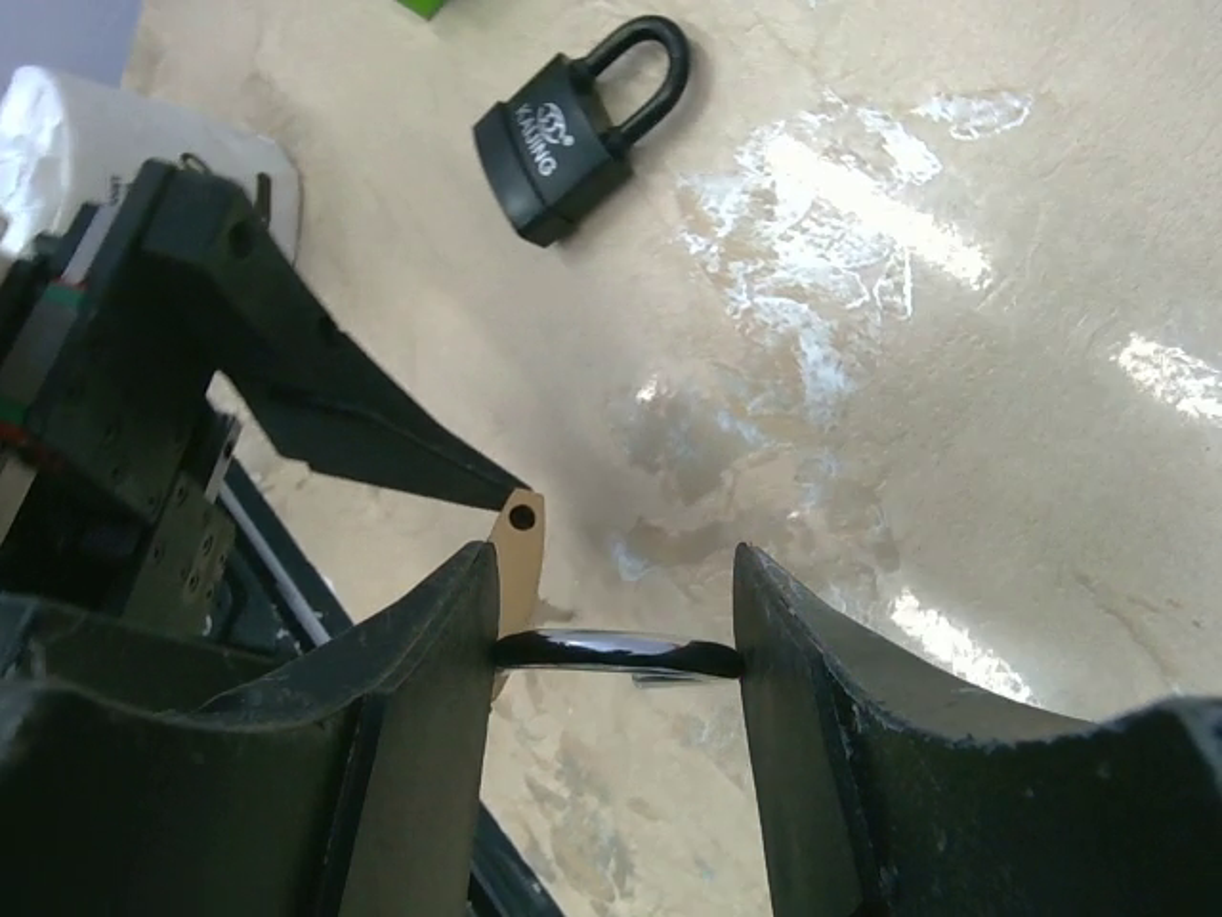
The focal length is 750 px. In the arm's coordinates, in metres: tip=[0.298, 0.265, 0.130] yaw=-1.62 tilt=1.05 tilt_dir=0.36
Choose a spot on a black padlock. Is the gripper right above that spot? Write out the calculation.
Black padlock: at (554, 153)
Spot straight below the gripper: (823, 539)
Error right in the picture ≈ -0.089 m
Error up in the picture ≈ 0.140 m
Picture right, in the arm's axes = (cos(yaw), sin(yaw)) = (cos(-1.62), sin(-1.62)) = (-0.049, -0.999)
Picture up, in the arm's axes = (-sin(yaw), cos(yaw)) = (0.999, -0.049)
Move = error right · picture right + error up · picture up = -0.089 · (-0.049, -0.999) + 0.140 · (0.999, -0.049) = (0.144, 0.082) m
Goal = tip + move = (0.298, 0.265) + (0.144, 0.082) = (0.442, 0.347) m
Distance to move = √(0.144² + 0.082²) = 0.166 m
Lined up (within 0.02 m)? 0.166 ≥ 0.02, so no
